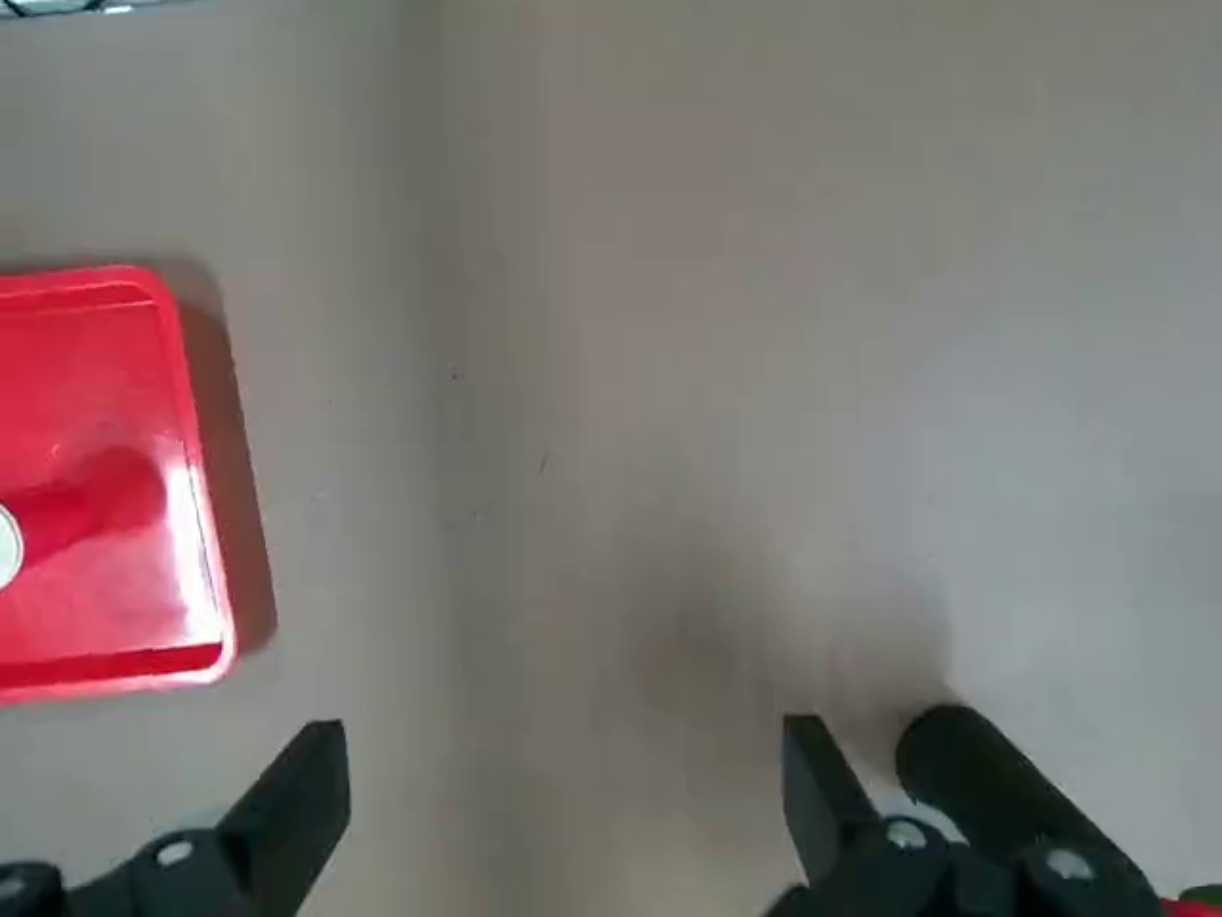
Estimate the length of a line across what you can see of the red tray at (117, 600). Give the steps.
Real span ≈ 33.7 cm
Opposite edges: (93, 270), (119, 690)
Span in the image = sqrt((119 - 93)^2 + (690 - 270)^2) = 421 px
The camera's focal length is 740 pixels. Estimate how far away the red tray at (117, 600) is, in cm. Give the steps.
Distance = focal length * real span / span in the image = 740 * 33.7 / 421 = 59.2 cm
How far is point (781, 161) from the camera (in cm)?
56.2
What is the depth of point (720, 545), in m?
0.606
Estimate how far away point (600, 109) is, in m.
0.557
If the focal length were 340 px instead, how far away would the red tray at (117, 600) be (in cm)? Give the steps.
Distance = focal length * real span / span in the image = 340 * 33.7 / 421 = 27.2 cm
